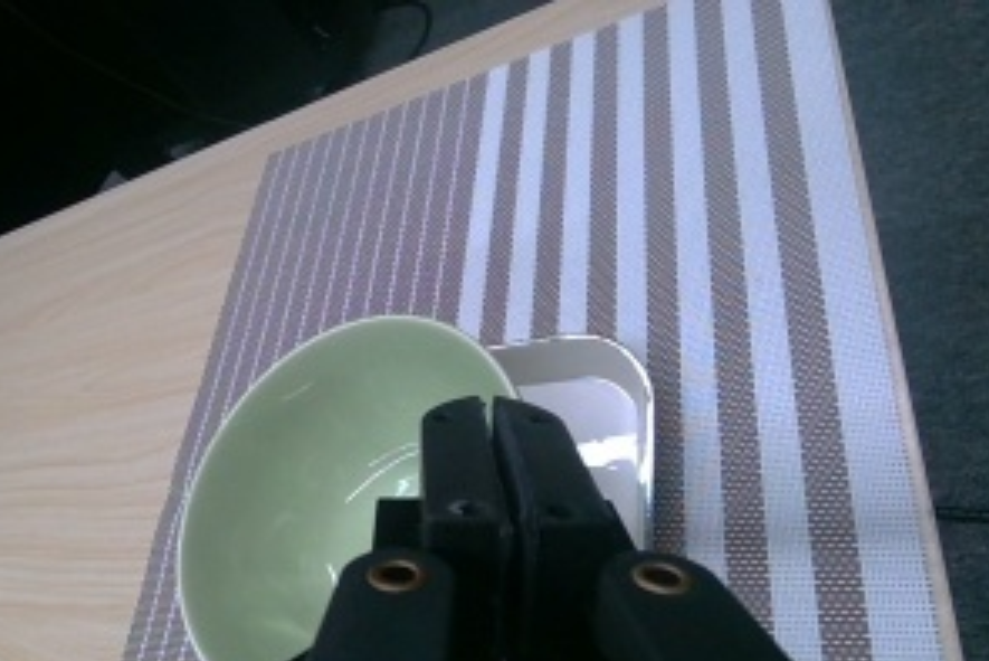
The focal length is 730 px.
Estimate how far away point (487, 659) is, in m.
0.080
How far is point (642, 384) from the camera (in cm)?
23.3
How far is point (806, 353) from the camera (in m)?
0.228
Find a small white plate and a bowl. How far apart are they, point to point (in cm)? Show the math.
Small white plate: at (578, 377), depth: about 26.2 cm
Bowl: at (310, 454), depth: about 25.8 cm
Offset across the image: about 9.9 cm
Depth offset = 26.2 - 25.8 = 0.4 cm
Straight-line distance = sqrt(offset across the image^2 + depth offset^2) = sqrt(9.9^2 + 0.4^2) = 9.9 cm
